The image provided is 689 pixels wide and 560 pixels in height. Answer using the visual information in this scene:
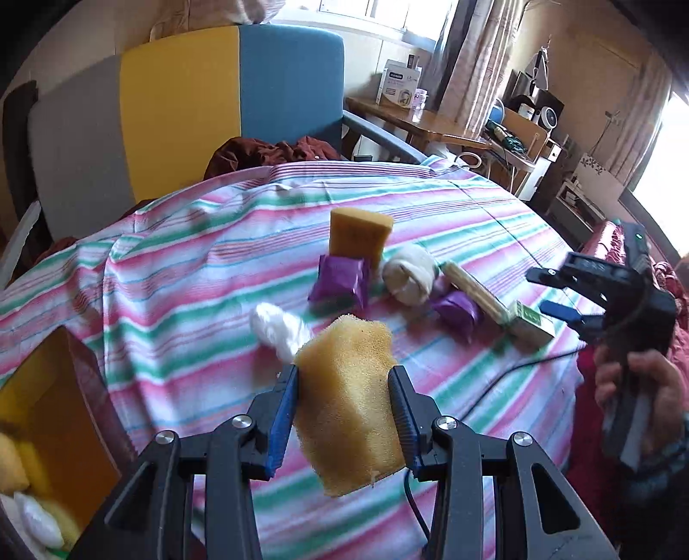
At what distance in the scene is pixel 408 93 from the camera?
0.878 meters

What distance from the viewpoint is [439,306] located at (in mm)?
275

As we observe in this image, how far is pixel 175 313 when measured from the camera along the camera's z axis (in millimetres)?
225

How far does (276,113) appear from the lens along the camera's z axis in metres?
0.674

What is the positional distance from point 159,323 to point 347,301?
0.658ft

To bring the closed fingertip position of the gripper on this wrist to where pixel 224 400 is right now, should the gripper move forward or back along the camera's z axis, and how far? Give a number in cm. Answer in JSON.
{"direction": "forward", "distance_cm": 6.1}

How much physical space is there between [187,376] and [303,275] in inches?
6.40

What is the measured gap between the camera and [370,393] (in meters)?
0.102

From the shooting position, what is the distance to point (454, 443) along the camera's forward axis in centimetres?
6.1

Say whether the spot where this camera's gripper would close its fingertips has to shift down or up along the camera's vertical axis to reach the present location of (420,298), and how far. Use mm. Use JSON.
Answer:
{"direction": "up", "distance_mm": 38}

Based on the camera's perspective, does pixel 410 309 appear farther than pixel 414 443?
Yes

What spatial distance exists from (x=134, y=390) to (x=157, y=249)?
18.7 centimetres

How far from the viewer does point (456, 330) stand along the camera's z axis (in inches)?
11.05

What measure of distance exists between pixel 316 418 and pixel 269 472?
4.3 centimetres

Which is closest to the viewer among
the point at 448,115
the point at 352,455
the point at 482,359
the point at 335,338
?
the point at 352,455

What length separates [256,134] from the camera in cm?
69.4

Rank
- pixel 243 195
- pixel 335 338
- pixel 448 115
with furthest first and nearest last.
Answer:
pixel 448 115
pixel 243 195
pixel 335 338

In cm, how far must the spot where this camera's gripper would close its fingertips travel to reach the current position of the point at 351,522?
13.2

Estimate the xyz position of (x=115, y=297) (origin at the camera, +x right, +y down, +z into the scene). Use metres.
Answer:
(-0.246, -0.005, 0.208)

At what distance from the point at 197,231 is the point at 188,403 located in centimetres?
21.9

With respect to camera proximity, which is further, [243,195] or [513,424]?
[243,195]

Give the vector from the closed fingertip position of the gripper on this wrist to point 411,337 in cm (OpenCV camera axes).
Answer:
(7.1, 0.2, 13.6)

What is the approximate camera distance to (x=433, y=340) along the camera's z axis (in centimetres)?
26.8

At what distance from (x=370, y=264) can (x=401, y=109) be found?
1061 mm

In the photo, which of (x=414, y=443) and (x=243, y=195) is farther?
(x=243, y=195)

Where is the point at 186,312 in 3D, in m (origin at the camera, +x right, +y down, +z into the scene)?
(-0.154, 0.011, 0.229)

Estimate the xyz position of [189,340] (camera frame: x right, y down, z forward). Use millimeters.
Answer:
(-142, 37, 215)
